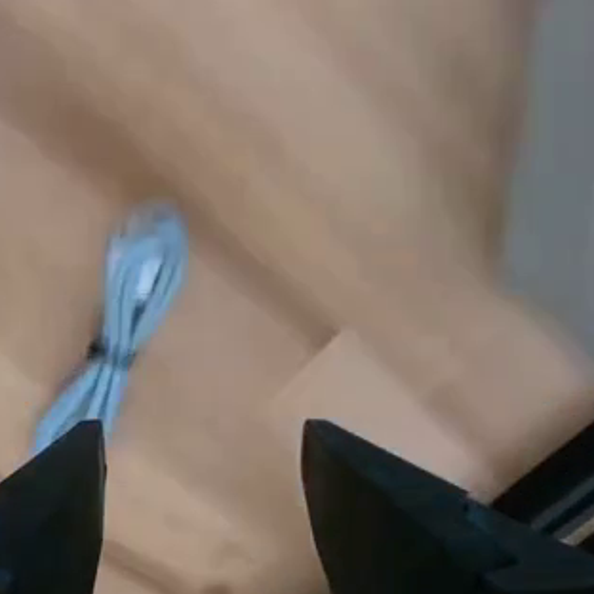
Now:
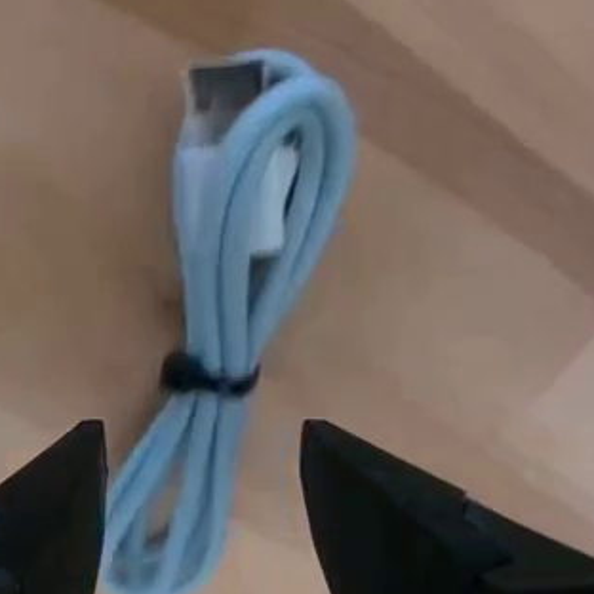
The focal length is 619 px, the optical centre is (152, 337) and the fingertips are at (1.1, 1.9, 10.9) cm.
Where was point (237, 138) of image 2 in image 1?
[135, 250]
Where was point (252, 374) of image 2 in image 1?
[132, 354]
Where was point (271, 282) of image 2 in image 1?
[151, 310]
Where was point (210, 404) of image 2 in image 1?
[108, 370]
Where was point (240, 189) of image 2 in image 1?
[132, 271]
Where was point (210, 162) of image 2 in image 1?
[120, 260]
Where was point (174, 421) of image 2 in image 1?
[89, 377]
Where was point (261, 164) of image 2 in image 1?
[143, 262]
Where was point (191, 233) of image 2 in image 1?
[108, 285]
